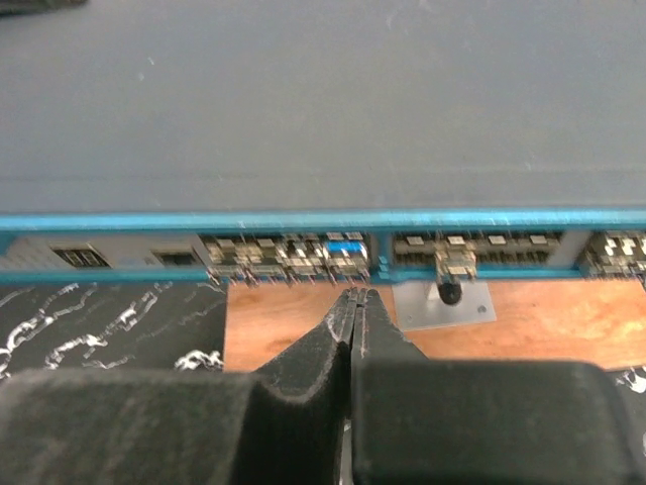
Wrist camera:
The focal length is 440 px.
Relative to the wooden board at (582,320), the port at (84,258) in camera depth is closer.
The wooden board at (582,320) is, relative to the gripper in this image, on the right.
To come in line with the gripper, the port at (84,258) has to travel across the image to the right.
